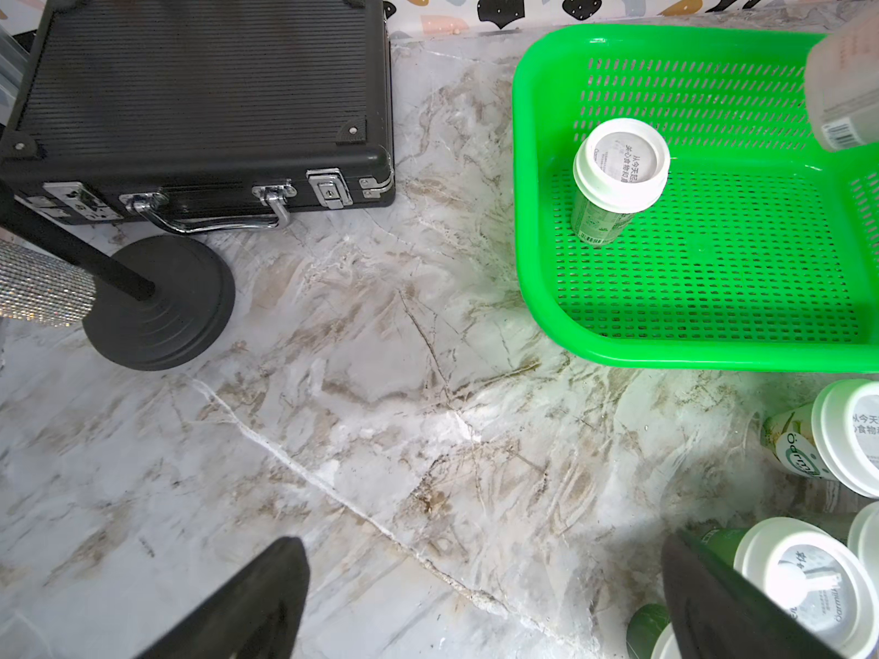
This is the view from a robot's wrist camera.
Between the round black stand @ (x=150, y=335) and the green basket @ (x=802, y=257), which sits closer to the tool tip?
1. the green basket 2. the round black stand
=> 2.
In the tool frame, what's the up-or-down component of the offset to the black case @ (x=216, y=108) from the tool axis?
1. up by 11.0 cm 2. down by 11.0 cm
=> 1.
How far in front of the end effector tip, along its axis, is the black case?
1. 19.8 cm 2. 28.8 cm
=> 2.
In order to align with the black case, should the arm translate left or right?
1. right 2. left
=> 2.
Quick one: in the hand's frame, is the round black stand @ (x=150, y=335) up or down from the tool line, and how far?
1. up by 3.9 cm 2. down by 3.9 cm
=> 2.
